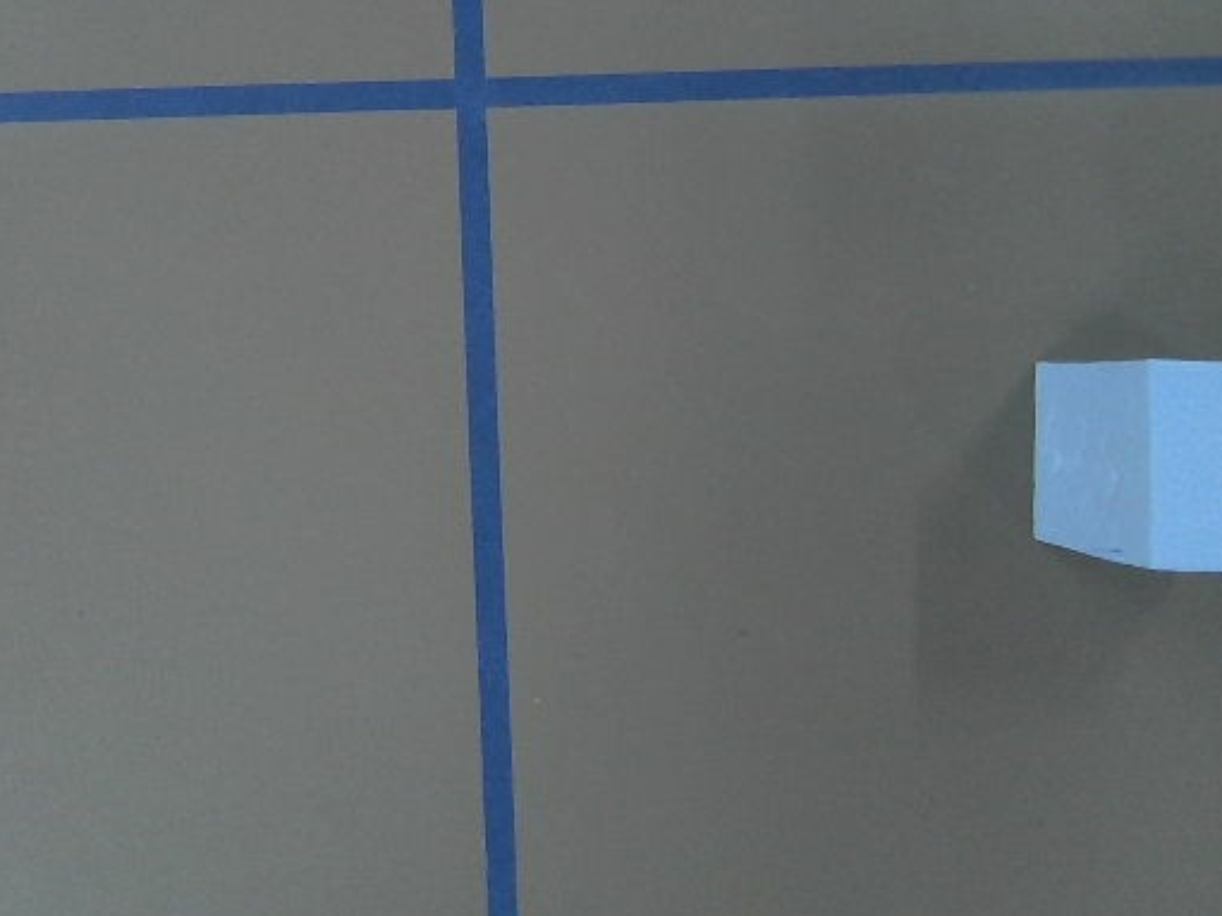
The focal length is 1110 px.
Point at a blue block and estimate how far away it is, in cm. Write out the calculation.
Position in the image: (1134, 436)
Opposite edges: (1135, 362), (1135, 563)
Size in the image = 563 - 362 = 201 px
Physical size ≈ 6.0 cm
Depth = focal length × physical size / size in the image = 1110 × 6.0 / 201 = 33.1 cm
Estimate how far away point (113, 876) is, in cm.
38.6
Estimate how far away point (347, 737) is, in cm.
38.8
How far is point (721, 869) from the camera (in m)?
0.390
